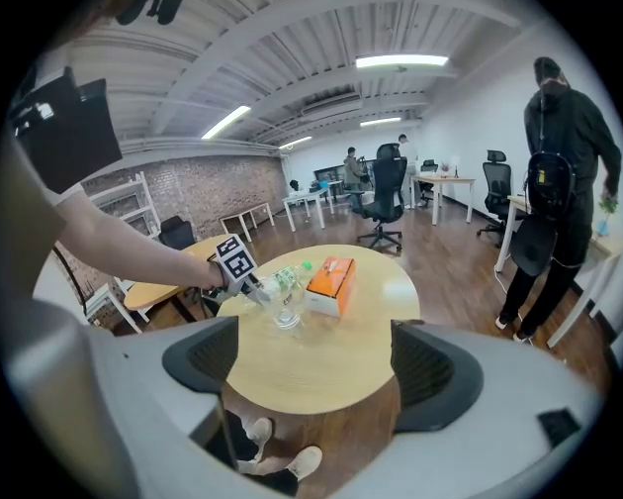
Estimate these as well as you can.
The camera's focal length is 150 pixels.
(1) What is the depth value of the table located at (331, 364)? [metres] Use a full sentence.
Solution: From the viewpoint of this photo, the table located at (331, 364) is 0.231 metres away.
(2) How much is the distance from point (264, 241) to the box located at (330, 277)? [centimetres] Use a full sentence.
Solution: The actual distance between point (264, 241) and the box located at (330, 277) is close to 307.9 centimetres.
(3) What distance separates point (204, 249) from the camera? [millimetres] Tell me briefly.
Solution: The camera sees point (204, 249) at a depth of 1015 millimetres.
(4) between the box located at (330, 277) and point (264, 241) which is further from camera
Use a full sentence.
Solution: Between the box located at (330, 277) and point (264, 241), the object deeper in the scene is point (264, 241).
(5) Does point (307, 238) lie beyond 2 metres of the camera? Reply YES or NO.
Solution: YES
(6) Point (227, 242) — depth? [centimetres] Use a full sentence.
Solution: From the viewpoint of this photo, point (227, 242) is 32.6 centimetres away.
